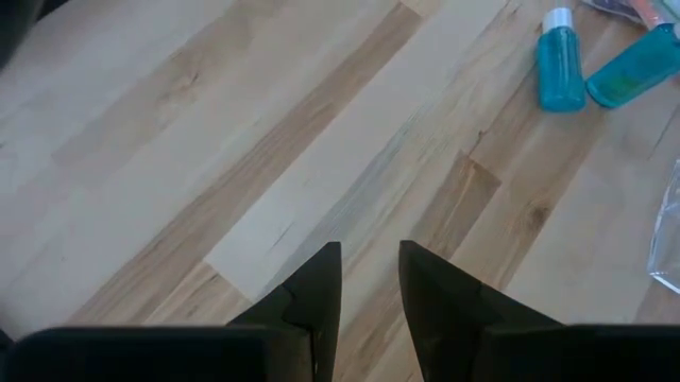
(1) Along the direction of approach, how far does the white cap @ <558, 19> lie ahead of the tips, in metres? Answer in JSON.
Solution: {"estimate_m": 0.229}
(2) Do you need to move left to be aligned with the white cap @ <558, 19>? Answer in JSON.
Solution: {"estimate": false}
